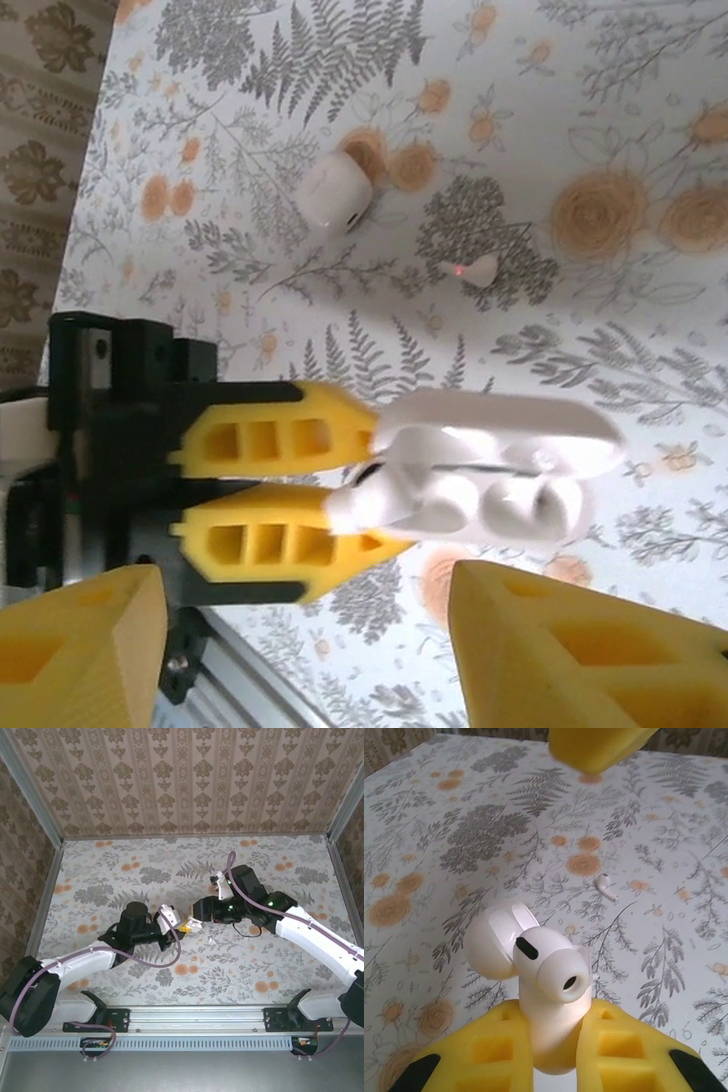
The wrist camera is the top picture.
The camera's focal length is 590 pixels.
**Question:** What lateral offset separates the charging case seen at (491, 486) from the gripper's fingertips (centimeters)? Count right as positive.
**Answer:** 4.8

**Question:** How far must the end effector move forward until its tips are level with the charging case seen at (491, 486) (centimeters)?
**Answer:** 5.2

